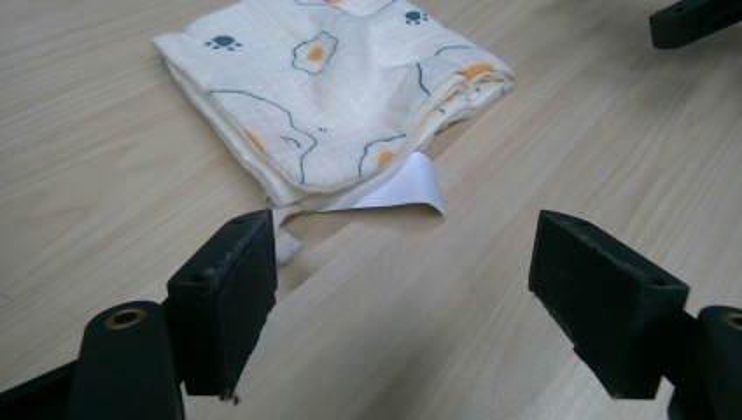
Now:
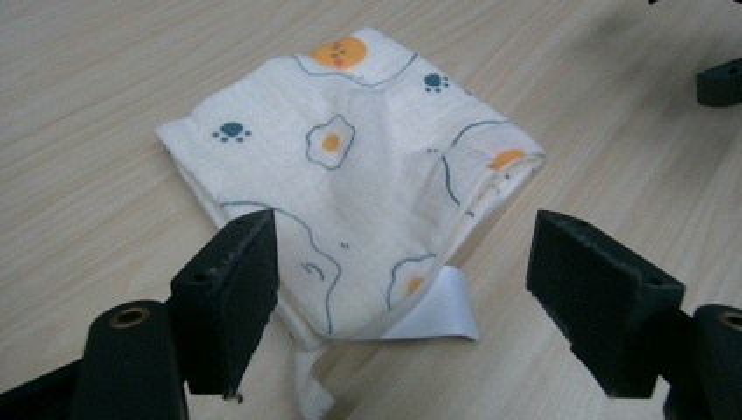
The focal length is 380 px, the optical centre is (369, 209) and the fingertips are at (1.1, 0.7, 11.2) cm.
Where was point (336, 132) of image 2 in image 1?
[320, 46]
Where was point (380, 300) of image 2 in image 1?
[352, 166]
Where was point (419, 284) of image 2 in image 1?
[389, 159]
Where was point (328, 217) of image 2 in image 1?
[308, 109]
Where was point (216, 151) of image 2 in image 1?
[207, 55]
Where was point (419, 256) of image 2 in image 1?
[390, 137]
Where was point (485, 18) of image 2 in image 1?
out of view
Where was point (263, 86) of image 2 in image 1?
[255, 9]
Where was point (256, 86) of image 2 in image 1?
[248, 9]
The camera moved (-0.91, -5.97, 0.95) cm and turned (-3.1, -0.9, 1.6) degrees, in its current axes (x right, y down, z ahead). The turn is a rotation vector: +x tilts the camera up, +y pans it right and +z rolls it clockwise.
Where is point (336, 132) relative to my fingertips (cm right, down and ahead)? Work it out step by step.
In image 1: (320, 46)
Lens distortion: small
Without the rotation = (320, 46) rotated by (3.1, 0.9, -1.6) degrees = (320, 23)
Disparity in y = 23 - 132 = -109 px
Pixels from centre = 23 - 209 = -186 px
Depth = (focal length * move down - pixels from centre * move ahead) / disparity = (380 * (-5.97) - (-186) * 0.95) / (-109) = (-2268.6 - (-176.7)) / (-109) = -2091.9 / (-109) = 19.2 cm
Right of the camera = (x - centre x) * depth / focal length = (336 - 369) * 19.2 / 380 = -1.7 cm
Down from the camera = (y - centre y) * depth / focal length = (132 - 209) * 19.2 / 380 = -3.9 cm
Offset = (right, down, depth) - fingertips = (-1.7, -3.9, 19.2) - (1.1, 0.7, 11.2) = (-2.8, -4.6, 8.0) cm
Would closing now pinch that exact spot? no
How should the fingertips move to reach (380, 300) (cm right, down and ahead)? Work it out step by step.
In image 1: (352, 166)
Lens distortion: small
Without the rotation = (352, 166) rotated by (3.1, 0.9, -1.6) degrees = (356, 145)
Disparity in y = 145 - 300 = -155 px
Pixels from centre = 145 - 209 = -64 px
Depth = (focal length * move down - pixels from centre * move ahead) / disparity = (380 * (-5.97) - (-64) * 0.95) / (-155) = (-2268.6 - (-60.8)) / (-155) = -2207.8 / (-155) = 14.2 cm
Right of the camera = (x - centre x) * depth / focal length = (380 - 369) * 14.2 / 380 = 0.4 cm
Down from the camera = (y - centre y) * depth / focal length = (300 - 209) * 14.2 / 380 = 3.4 cm
Offset = (right, down, depth) - fingertips = (0.4, 3.4, 14.2) - (1.1, 0.7, 11.2) = (-0.7, 2.7, 3.0) cm
Would closing now pinch that exact spot? no
